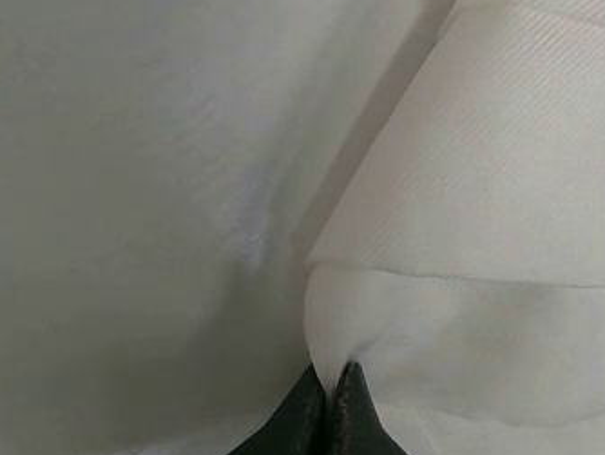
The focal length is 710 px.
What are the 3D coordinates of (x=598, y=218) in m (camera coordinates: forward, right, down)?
(0.154, 0.066, -0.002)

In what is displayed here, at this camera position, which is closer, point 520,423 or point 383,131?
point 383,131

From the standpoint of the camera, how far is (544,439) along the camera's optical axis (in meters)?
0.17

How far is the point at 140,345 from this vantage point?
0.13 metres

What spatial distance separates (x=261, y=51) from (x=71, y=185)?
39mm

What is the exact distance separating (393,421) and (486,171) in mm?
58

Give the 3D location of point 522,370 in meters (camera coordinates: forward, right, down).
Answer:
(0.157, 0.050, 0.033)

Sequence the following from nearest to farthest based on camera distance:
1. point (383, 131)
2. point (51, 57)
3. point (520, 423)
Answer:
1. point (51, 57)
2. point (383, 131)
3. point (520, 423)

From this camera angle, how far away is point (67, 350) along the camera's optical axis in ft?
0.42

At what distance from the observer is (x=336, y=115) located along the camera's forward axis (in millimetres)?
133

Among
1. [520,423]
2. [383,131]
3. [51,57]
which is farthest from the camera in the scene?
[520,423]

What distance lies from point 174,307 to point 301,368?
0.03 m

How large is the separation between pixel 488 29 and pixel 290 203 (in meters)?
0.05

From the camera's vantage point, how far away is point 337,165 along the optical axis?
0.14m

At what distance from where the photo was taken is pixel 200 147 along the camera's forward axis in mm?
126

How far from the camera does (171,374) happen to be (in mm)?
136

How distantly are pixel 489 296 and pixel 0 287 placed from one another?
0.09 m

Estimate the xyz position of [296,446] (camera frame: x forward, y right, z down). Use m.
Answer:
(0.096, -0.001, 0.030)

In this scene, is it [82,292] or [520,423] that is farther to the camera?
[520,423]

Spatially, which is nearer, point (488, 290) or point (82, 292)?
point (82, 292)

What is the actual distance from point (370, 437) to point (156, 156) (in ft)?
0.20

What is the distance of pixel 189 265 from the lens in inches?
5.16

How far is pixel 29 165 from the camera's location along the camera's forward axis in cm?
11.8
